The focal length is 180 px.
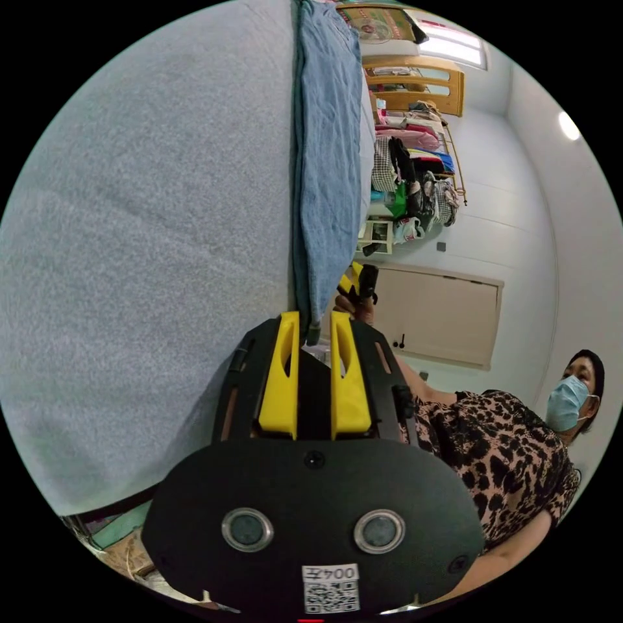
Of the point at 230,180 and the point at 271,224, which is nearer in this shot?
the point at 230,180

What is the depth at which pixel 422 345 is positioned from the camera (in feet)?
5.737

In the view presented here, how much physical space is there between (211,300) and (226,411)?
0.192 feet

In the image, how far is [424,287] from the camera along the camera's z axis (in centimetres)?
172.6

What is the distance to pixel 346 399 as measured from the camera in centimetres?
7.0

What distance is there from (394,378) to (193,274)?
109 mm

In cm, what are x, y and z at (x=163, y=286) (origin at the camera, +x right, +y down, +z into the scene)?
(-6.8, -1.4, 6.5)

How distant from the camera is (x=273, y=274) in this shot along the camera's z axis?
139 millimetres

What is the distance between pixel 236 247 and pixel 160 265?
48 mm

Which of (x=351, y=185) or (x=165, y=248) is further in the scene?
(x=351, y=185)

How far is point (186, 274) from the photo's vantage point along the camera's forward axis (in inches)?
2.95

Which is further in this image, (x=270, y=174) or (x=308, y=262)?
(x=308, y=262)

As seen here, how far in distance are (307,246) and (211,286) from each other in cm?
9.1

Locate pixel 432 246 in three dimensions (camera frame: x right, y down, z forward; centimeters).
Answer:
(127.3, -76.5, 164.9)

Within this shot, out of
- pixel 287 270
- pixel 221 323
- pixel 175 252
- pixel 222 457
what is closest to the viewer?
pixel 222 457

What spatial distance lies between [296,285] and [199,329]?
101 mm

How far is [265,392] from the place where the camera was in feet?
0.239

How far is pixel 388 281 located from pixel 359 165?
174.8cm

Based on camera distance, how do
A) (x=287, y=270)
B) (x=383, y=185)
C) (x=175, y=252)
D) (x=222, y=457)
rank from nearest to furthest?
(x=222, y=457)
(x=175, y=252)
(x=287, y=270)
(x=383, y=185)

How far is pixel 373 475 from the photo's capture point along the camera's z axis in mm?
41

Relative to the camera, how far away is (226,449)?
4.6 cm

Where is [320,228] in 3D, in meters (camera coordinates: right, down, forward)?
(0.007, -0.095, 0.180)

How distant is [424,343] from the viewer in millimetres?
1736
